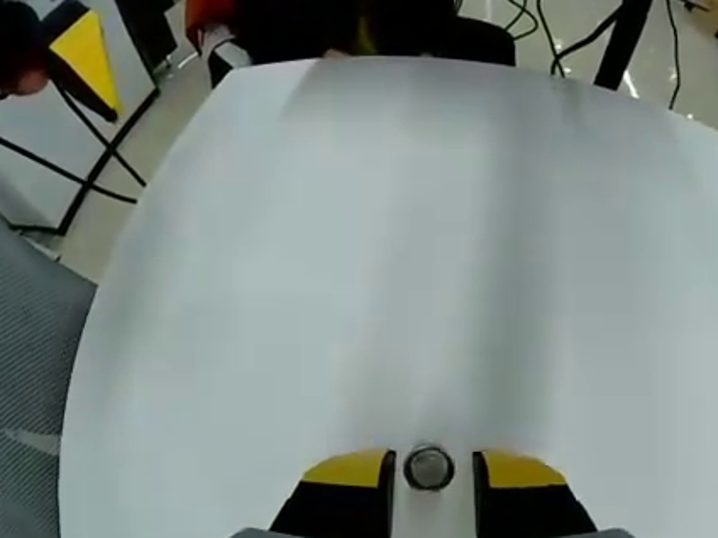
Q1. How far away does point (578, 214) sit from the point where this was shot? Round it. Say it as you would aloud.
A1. seven inches

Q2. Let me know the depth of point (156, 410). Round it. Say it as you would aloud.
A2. seven inches

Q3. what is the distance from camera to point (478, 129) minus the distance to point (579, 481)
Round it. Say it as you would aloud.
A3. four inches

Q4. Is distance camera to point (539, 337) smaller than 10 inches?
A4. yes

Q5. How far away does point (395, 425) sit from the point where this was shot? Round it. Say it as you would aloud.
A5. six inches

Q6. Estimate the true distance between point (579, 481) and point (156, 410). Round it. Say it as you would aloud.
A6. nine inches

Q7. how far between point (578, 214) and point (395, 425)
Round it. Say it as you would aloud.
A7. six inches

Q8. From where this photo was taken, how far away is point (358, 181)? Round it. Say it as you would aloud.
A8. nine inches

